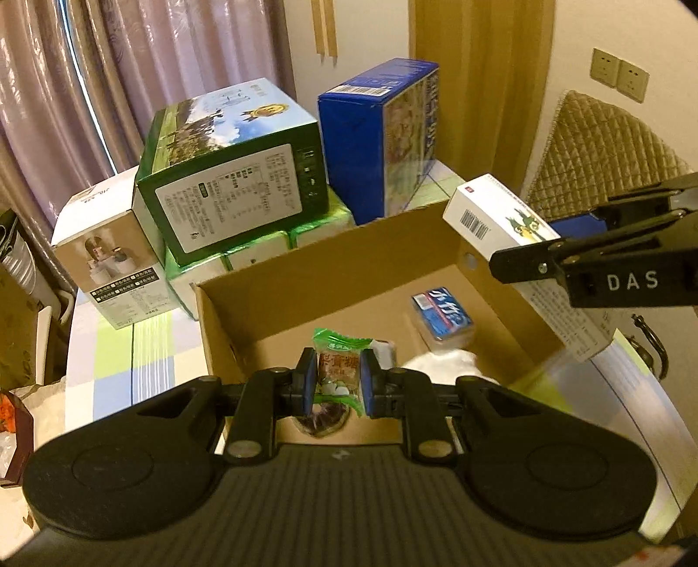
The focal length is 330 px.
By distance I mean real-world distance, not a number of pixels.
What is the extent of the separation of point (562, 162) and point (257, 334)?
870 millimetres

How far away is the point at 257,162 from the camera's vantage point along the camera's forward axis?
31.6 cm

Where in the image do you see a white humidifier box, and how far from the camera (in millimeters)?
[104,244], 320 millimeters

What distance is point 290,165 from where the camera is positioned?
33.4 cm

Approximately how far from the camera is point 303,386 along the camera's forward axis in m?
0.107

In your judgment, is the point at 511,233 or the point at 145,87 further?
the point at 145,87

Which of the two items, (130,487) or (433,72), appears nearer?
(130,487)

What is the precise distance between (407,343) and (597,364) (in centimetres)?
27.8

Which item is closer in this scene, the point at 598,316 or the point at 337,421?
the point at 598,316

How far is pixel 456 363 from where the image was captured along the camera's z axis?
13.00 inches

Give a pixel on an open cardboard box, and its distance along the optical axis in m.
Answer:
(331, 257), 0.348 m

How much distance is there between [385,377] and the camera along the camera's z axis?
0.362 ft

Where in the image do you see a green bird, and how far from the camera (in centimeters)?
(501,216), 16.5 centimeters

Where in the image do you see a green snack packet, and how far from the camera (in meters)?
(338,370), 0.145 meters

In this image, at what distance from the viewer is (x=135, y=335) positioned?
413mm

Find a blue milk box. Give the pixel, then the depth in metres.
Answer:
(384, 135), 0.376 metres

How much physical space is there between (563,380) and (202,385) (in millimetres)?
414

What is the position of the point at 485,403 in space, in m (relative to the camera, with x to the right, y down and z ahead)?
(0.039, 0.034, 0.077)

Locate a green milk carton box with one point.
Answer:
(231, 174)

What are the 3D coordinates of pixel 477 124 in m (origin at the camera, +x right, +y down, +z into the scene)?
(0.339, -0.380, 0.694)

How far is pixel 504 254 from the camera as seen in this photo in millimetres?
155

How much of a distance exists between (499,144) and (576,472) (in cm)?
93.2

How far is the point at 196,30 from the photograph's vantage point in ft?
2.776
